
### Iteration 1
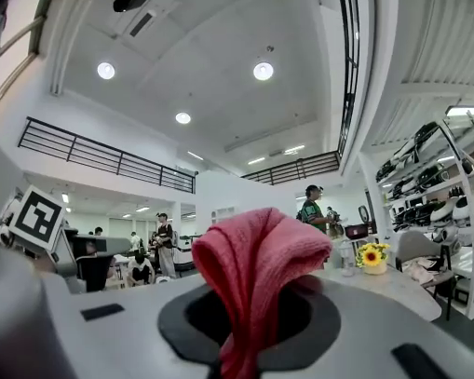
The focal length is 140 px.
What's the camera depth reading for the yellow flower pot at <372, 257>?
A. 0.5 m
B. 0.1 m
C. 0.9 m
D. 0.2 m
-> A

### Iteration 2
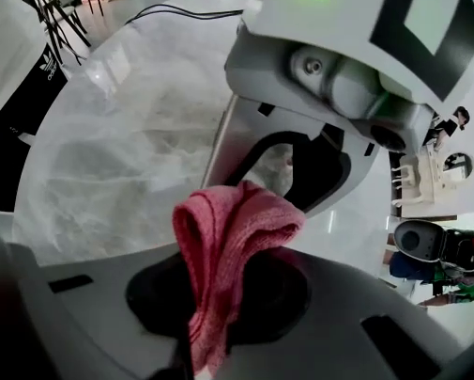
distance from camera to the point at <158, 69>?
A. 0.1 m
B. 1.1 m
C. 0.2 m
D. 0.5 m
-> A
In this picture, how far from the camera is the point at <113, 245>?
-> 0.1 m
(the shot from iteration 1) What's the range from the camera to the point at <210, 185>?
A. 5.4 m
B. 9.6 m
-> A
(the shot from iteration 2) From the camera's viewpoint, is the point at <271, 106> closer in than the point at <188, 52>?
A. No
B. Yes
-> B
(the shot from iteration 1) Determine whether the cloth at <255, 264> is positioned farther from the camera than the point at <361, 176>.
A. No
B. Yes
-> A
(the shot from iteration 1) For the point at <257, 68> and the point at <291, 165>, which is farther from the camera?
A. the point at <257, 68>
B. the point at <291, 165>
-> B
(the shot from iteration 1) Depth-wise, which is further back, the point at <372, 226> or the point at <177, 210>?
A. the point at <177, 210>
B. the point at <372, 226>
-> A
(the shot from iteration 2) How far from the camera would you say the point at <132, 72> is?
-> 0.1 m
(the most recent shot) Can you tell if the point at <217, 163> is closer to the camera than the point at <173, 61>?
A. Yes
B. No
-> A
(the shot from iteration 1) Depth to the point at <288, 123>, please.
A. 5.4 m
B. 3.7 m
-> A
